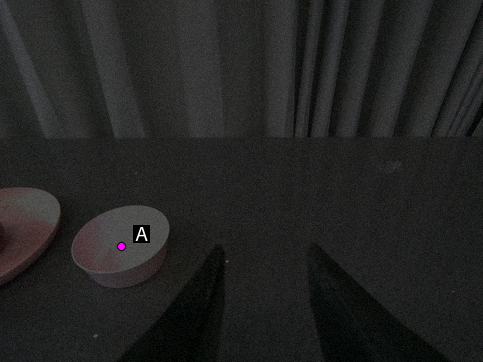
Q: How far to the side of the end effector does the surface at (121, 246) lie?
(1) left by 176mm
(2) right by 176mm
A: (1)
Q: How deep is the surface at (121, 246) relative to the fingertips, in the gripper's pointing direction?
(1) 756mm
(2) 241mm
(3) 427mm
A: (2)
